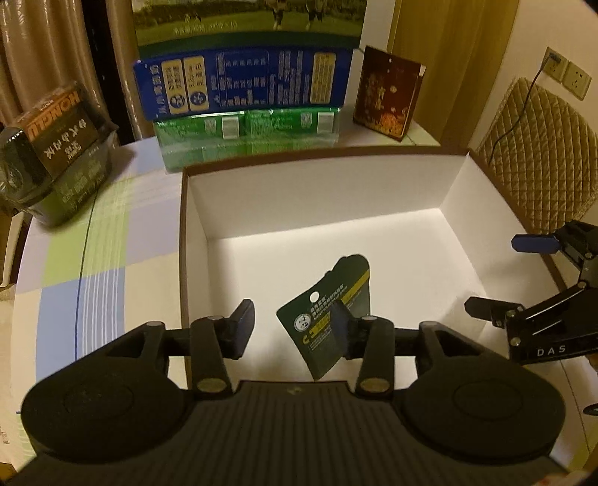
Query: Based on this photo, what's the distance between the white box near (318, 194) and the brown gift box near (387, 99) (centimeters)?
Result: I'd say 27.1 centimeters.
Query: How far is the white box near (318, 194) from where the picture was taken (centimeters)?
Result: Looks like 30.5 centimeters.
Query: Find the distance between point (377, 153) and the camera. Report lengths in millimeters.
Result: 274 millimeters from the camera.
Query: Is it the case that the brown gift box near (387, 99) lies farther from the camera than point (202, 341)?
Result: Yep.
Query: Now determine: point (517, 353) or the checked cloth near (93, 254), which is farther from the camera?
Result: Probably the checked cloth near (93, 254).
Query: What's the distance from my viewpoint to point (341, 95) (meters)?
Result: Depth: 0.343 meters.
